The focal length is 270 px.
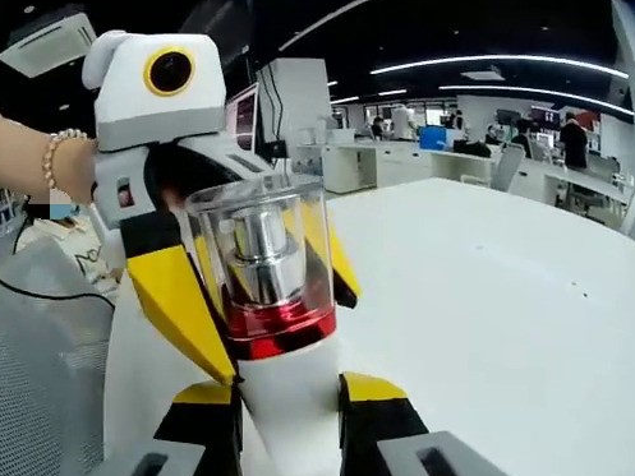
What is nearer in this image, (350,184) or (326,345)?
(326,345)

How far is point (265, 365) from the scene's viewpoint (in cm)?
7.5

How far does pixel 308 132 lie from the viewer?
4.29m

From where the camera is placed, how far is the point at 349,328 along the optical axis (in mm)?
287

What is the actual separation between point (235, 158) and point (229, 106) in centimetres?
90.4

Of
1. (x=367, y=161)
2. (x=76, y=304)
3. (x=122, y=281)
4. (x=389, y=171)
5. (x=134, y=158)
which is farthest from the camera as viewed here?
(x=367, y=161)

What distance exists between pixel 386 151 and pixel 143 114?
119.45 inches

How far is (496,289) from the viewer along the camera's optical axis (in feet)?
1.04

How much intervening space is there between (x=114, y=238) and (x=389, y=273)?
35.7 centimetres

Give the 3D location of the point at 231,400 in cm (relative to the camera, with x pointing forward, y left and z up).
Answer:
(7.7, 2.9, -5.6)

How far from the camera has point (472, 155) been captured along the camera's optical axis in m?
2.19

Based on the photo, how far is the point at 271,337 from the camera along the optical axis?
0.07 m

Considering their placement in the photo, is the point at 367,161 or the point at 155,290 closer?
the point at 155,290

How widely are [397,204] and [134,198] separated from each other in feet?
2.28

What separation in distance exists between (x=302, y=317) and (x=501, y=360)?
250mm

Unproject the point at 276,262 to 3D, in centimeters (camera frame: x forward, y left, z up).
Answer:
(7.3, 1.1, -0.7)

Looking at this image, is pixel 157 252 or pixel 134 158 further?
pixel 134 158

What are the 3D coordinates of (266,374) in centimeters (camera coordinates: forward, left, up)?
(7.6, 1.6, -4.3)

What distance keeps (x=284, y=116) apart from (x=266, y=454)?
16.087 feet

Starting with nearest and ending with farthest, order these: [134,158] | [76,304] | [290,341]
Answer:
[290,341]
[134,158]
[76,304]

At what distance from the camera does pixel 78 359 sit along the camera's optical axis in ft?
0.69

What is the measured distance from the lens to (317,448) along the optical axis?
8.8cm

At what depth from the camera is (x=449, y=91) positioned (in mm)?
5036
